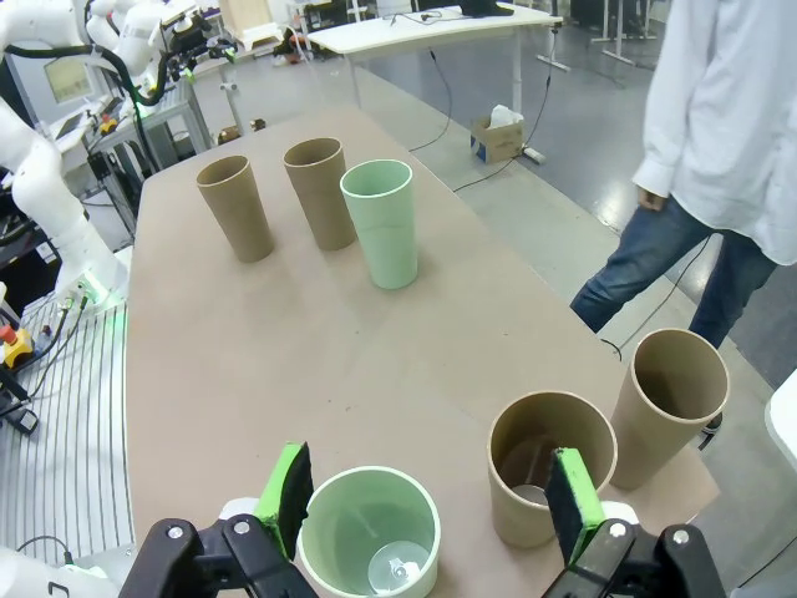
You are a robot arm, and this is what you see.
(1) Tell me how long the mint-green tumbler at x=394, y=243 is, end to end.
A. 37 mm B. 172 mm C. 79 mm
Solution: B
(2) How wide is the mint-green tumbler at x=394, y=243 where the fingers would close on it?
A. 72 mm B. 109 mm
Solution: A
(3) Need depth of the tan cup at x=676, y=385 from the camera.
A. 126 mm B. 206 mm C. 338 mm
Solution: C
